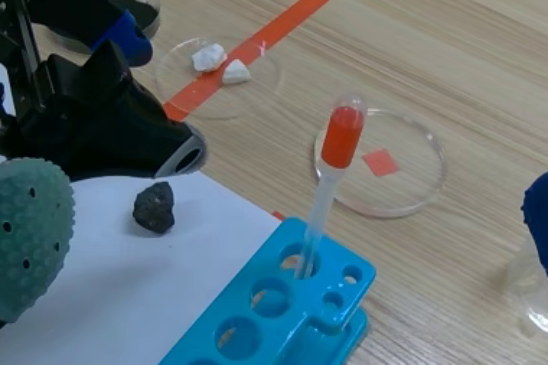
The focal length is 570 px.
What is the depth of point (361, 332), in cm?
30.4
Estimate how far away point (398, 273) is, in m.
0.344
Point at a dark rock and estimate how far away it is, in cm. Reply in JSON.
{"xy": [153, 204], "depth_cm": 32.8}
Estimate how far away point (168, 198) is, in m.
0.334
